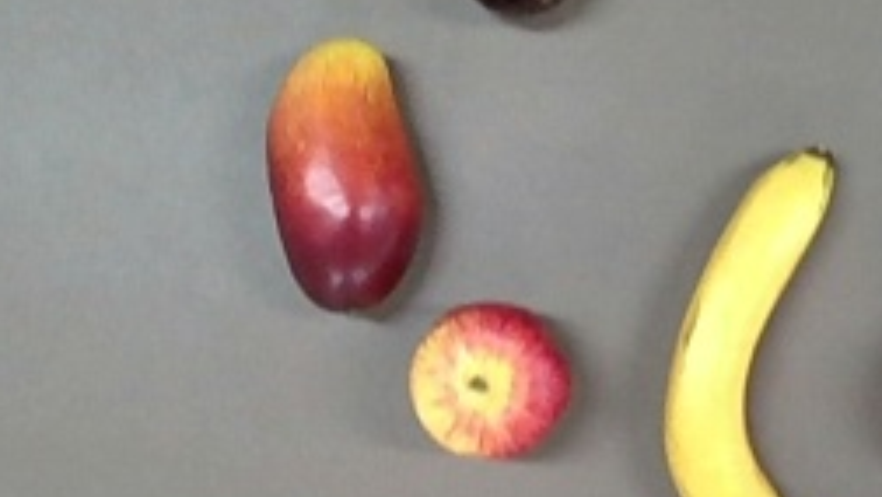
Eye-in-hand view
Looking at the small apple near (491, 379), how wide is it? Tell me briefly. The small apple near (491, 379): about 71 millimetres.
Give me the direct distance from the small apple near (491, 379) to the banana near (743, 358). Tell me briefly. Around 114 millimetres.
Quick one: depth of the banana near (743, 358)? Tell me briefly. 610 millimetres, roughly.
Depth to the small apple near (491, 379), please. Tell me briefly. Around 591 millimetres.
